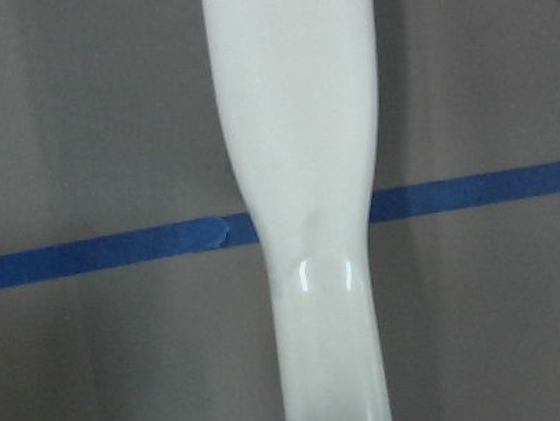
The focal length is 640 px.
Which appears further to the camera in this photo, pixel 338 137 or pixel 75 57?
pixel 75 57

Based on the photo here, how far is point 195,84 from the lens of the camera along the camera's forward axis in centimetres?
19.4

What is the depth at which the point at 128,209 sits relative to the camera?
19.6 cm

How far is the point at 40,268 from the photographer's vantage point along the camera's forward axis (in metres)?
0.197

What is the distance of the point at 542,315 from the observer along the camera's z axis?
0.672ft

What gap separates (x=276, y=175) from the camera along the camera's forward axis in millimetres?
140

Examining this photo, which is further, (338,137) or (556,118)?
(556,118)

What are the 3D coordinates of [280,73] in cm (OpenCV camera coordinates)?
(0.0, -2.9, 13.9)

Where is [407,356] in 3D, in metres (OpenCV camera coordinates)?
(0.041, 0.047, 0.204)

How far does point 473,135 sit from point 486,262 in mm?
41

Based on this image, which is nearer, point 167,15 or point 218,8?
point 218,8

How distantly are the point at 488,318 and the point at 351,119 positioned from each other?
0.324 feet

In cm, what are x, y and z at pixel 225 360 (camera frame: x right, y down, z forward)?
(-1.7, 4.8, 20.1)

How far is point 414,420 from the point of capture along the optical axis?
205mm

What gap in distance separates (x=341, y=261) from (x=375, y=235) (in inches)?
2.54

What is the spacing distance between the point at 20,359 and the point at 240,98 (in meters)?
0.115

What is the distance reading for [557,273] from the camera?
20.4 centimetres

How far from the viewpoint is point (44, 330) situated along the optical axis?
19.8cm

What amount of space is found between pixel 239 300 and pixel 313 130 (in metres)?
0.079

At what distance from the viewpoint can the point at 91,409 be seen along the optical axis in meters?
0.201

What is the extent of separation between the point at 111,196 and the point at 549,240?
13.9 centimetres
